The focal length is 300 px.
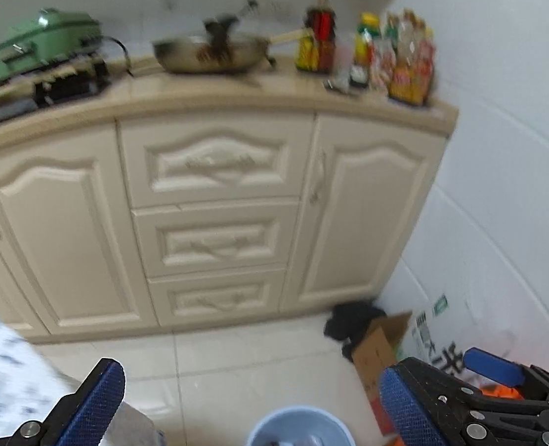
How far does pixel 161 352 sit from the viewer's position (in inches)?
36.44

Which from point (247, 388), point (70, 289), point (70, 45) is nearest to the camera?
point (70, 45)

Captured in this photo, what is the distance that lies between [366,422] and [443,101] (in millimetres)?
949

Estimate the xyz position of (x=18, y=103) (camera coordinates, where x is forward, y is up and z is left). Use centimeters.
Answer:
(51.4, 31.4, 58.8)

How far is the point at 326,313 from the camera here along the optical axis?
3.396ft

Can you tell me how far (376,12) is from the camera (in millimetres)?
922

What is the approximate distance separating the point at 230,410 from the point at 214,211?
609 millimetres

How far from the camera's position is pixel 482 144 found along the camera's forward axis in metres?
0.578

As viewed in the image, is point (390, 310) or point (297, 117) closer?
point (297, 117)

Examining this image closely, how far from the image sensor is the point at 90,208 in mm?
536

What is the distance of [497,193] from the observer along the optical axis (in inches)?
21.76

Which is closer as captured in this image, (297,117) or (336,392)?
(297,117)

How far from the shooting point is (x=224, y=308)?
0.819 meters

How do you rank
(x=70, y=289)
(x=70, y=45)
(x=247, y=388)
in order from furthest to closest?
(x=247, y=388) → (x=70, y=289) → (x=70, y=45)

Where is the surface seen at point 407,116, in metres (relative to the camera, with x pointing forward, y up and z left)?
(0.582, 0.227, -0.274)

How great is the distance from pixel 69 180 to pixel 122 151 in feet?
0.394

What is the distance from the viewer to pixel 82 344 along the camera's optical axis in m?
0.789

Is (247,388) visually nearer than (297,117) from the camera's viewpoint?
No

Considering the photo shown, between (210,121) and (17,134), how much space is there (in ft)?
1.156

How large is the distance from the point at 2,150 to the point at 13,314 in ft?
1.705

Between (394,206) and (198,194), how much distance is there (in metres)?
0.459

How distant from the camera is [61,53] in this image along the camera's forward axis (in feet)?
1.443

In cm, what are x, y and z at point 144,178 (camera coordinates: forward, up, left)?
(53.5, 8.7, 23.4)
